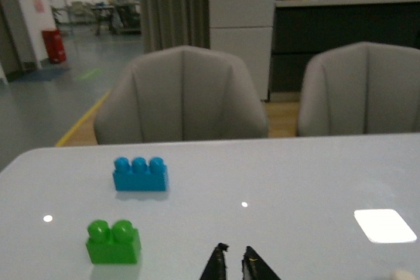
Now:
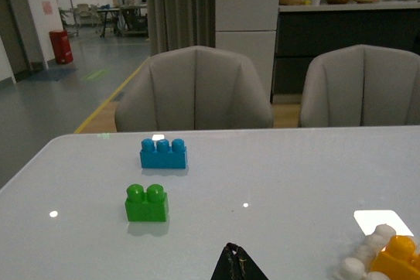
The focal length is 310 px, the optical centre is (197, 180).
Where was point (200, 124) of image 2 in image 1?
[189, 133]
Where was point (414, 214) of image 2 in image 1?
out of view
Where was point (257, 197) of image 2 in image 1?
[248, 227]
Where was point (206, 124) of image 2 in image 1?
[195, 132]
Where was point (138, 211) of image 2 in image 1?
[103, 253]
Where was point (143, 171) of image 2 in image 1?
[117, 194]
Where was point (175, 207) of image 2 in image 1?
[150, 242]
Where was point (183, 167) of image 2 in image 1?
[163, 189]
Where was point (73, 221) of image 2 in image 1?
[29, 262]
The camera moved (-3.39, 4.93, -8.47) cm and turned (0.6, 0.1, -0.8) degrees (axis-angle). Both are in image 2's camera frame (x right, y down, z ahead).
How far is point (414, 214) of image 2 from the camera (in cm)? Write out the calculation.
Match in image 1: out of view, so can't triangulate
Depth ≈ 50.9 cm
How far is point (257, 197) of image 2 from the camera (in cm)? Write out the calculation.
Match in image 1: (248, 227)
Lens distortion: small
With the camera's turn undone = (248, 227) rotated by (-0.6, -0.1, 0.8) degrees = (247, 231)
Shift in y = 231 − 197 = 34 px
Pixels from centre = 231 − 180 = 51 px
Depth = (focal length × move down − pixels from centre × move ahead) ÷ shift = (310 × 4.93 − 51 × (-8.47)) ÷ 34 = (1528.3 − (-431.97)) ÷ 34 = 1960.27 ÷ 34 = 57.7 cm
